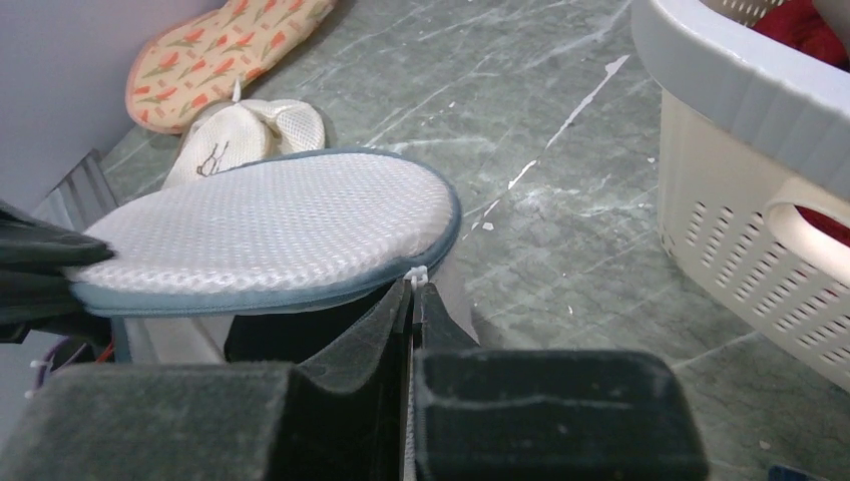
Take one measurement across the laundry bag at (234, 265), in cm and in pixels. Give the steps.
Actual size ≈ 13.0 cm
Edges: (73, 289), (457, 234)
Apparent size = √((457 - 73)² + (289 - 234)²) = 388 px
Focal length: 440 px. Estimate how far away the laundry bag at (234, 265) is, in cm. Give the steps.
Depth = focal length · actual size / apparent size = 440 · 13.0 / 388 = 14.7 cm
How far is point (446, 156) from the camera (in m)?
0.368
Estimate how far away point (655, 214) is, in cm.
28.5
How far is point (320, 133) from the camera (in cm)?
41.7
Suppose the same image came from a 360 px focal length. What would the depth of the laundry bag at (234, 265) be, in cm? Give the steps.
Depth = focal length · actual size / apparent size = 360 · 13.0 / 388 = 12.1 cm
